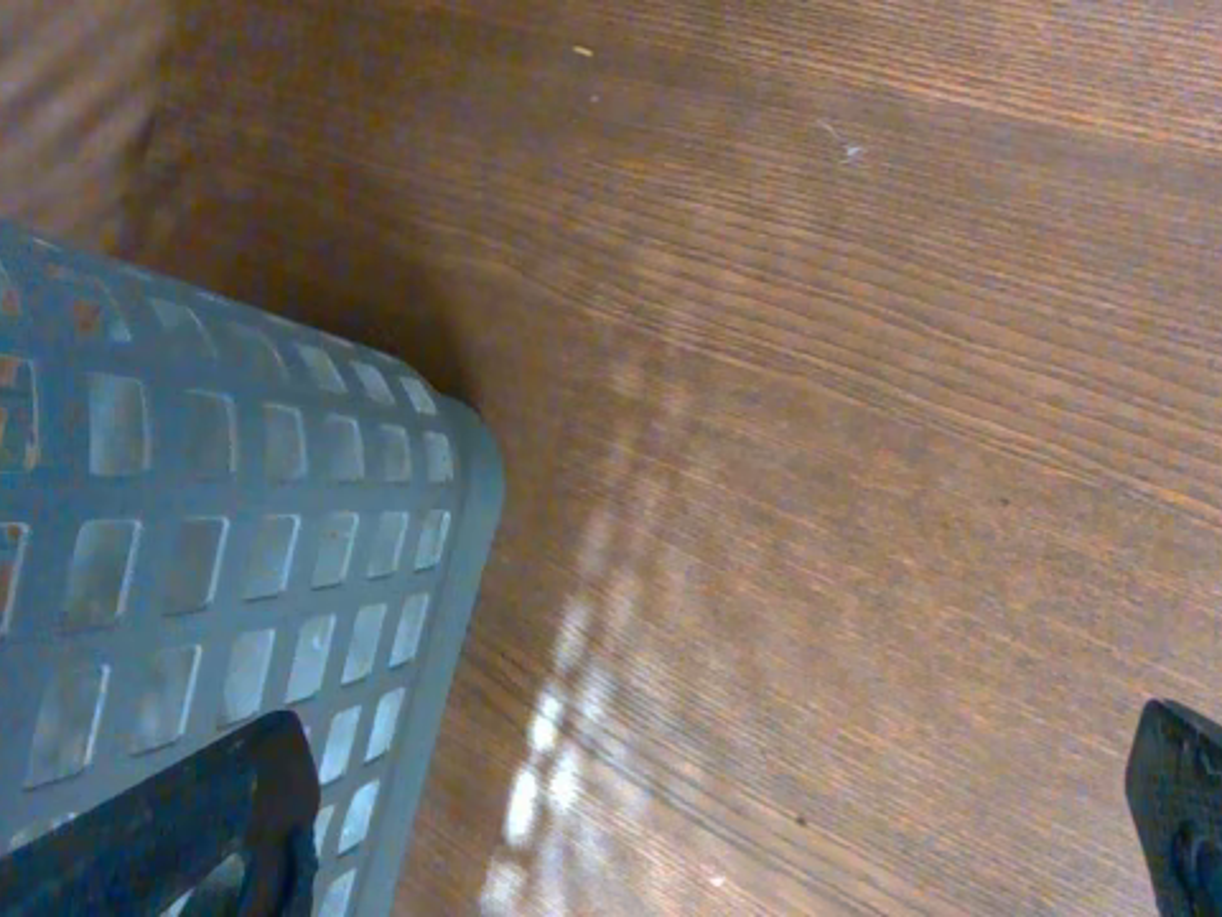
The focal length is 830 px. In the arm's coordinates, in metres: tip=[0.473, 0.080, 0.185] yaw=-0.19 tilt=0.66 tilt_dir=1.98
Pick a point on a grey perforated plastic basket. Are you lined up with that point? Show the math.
Grey perforated plastic basket: pixel (207, 492)
Where the gripper would land if it went straight down: (957, 606)
Offset right in the picture ~ -0.158 m
Offset up in the picture ~ 0.033 m
Picture right, in the arm's axes = (cos(yaw), sin(yaw)) = (cos(-0.19), sin(-0.19)) = (0.982, -0.189)
Picture up, in the arm's axes = (-sin(yaw), cos(yaw)) = (0.189, 0.982)
Move = offset right * picture right + offset up * picture up = -0.158 * (0.982, -0.189) + 0.033 * (0.189, 0.982) = (-0.149, 0.062) m
Goal = tip + move = (0.473, 0.080) + (-0.149, 0.062) = (0.324, 0.142) m
Distance to move = sqrt((-0.149)**2 + 0.062**2) = 0.161 m
Lined up (within 0.02 m)? 0.161 >= 0.02, so no
